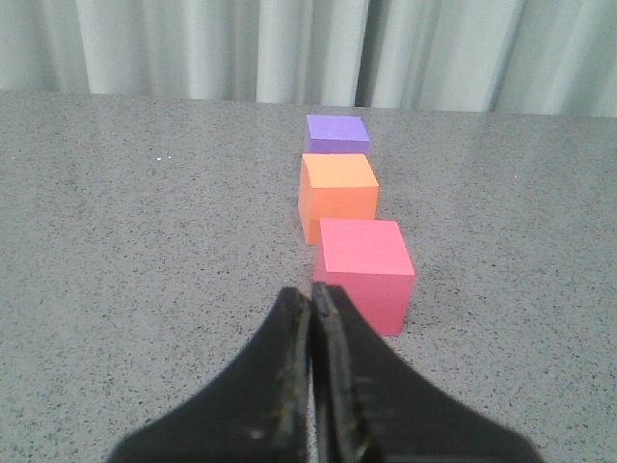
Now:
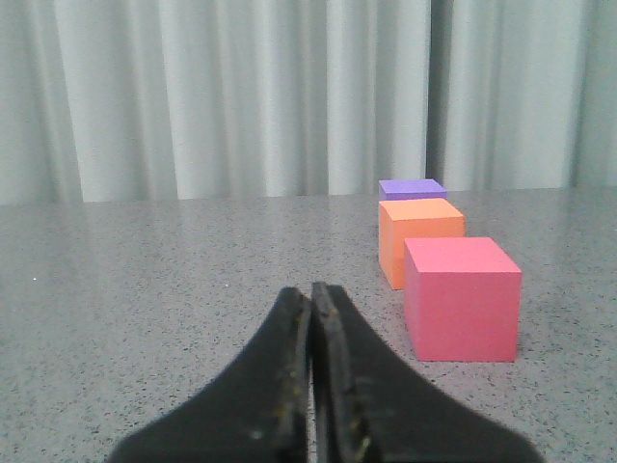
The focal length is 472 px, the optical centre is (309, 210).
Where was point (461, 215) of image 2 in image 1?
[376, 183]
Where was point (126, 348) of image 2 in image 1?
[44, 313]
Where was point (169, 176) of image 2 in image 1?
[78, 65]
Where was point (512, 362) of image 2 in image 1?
[396, 336]
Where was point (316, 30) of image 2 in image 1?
out of view
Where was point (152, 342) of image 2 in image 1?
[70, 306]
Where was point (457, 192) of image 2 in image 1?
[384, 110]
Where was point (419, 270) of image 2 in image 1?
[328, 269]
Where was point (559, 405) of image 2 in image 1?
hidden
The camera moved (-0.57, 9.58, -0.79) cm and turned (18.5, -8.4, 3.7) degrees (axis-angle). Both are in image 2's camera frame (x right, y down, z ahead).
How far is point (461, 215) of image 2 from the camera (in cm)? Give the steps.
In image 1: (376, 183)
Lens distortion: small
With the camera's turn undone = (376, 183) rotated by (-18.5, 8.4, -3.7) degrees = (456, 333)
Shift in y = 333 - 215 = 118 px
Pixels from centre = 333 - 210 = 123 px
Depth = (focal length · move down - pixels from centre · move ahead) / shift = (472 · 9.58 - 123 · (-0.79)) / 118 = (4521.76 - (-97.17)) / 118 = 4618.93 / 118 = 39.1 cm
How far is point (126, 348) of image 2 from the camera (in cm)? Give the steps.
In image 1: (44, 313)
Lens distortion: small
With the camera's turn undone = (44, 313) rotated by (-18.5, 8.4, -3.7) degrees = (113, 494)
Shift in y = 494 - 348 = 146 px
Pixels from centre = 494 - 210 = 284 px
Depth = (focal length · move down - pixels from centre · move ahead) / shift = (472 · 9.58 - 284 · (-0.79)) / 146 = (4521.76 - (-224.36)) / 146 = 4746.12 / 146 = 32.5 cm
